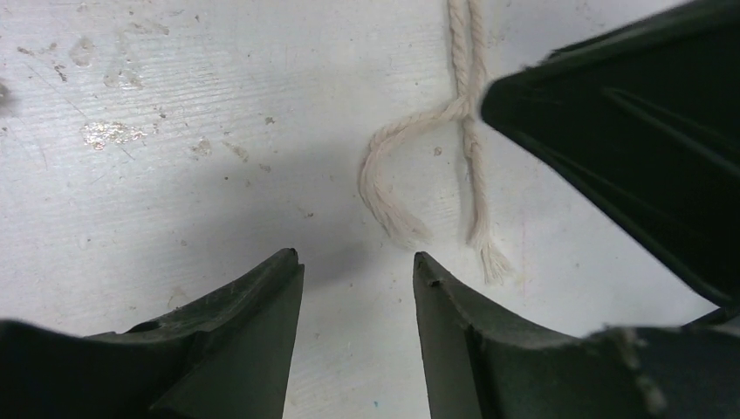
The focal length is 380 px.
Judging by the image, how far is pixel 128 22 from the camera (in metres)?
0.15

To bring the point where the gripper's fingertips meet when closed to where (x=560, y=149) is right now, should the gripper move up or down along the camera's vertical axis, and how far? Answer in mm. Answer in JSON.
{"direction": "up", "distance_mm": 35}

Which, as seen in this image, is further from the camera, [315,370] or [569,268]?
[569,268]

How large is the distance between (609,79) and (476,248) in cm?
15.7

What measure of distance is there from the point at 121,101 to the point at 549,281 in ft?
0.90

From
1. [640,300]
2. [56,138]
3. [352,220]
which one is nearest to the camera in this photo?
[56,138]

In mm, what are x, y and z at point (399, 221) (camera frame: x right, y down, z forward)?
(18, 4, 214)

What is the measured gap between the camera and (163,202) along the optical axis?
0.17 m

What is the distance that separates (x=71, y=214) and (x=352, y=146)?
0.420 feet

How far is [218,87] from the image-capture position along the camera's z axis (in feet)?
0.56

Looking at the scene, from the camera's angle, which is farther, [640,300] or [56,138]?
[640,300]

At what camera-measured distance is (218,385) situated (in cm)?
7.0

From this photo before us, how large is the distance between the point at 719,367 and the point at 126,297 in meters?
0.20

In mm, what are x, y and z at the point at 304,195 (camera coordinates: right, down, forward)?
(-32, -10, 192)

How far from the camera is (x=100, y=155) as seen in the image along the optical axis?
0.16 metres

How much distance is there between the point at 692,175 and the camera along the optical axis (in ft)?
0.28

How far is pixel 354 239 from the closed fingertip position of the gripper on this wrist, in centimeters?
5.6

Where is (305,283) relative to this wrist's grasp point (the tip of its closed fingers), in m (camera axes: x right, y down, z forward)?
(-0.028, 0.019, 0.050)

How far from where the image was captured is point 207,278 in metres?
0.18

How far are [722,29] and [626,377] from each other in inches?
3.27

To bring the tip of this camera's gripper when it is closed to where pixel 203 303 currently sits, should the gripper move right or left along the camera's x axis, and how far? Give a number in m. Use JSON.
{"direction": "left", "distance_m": 0.034}

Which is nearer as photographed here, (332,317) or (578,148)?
(578,148)

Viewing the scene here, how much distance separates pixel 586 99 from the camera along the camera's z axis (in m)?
0.10

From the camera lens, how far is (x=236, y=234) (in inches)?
7.17

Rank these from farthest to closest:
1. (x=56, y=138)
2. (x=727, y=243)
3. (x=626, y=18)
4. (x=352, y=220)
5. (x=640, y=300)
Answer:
1. (x=640, y=300)
2. (x=626, y=18)
3. (x=352, y=220)
4. (x=56, y=138)
5. (x=727, y=243)

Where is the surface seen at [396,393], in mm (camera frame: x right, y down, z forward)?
(18, 110, 231)
